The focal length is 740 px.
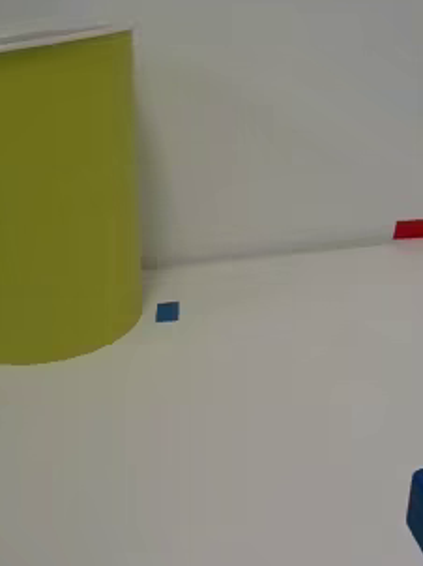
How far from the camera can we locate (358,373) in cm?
49.7

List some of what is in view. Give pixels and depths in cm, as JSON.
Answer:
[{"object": "light green bin", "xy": [21, 193], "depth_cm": 48.7}]

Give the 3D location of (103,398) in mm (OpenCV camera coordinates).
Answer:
(-73, 78, 492)

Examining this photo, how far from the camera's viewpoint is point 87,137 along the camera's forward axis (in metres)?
0.495

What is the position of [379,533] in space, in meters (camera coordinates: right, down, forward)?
(0.079, 0.119, 0.358)

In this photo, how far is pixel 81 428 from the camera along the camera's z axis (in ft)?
1.506

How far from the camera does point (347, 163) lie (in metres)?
0.688

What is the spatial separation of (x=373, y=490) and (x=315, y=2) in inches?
16.34

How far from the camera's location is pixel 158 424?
45.8cm

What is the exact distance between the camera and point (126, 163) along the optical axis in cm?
54.3

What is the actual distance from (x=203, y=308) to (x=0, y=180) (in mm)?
211

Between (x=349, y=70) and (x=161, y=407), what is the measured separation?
0.351 meters

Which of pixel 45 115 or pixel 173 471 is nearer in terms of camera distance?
pixel 173 471

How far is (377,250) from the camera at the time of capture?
70.3 cm

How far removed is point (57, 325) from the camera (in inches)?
21.14

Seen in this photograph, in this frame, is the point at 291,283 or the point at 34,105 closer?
the point at 34,105

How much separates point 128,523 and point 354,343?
23.1 centimetres

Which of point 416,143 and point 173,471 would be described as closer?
point 173,471
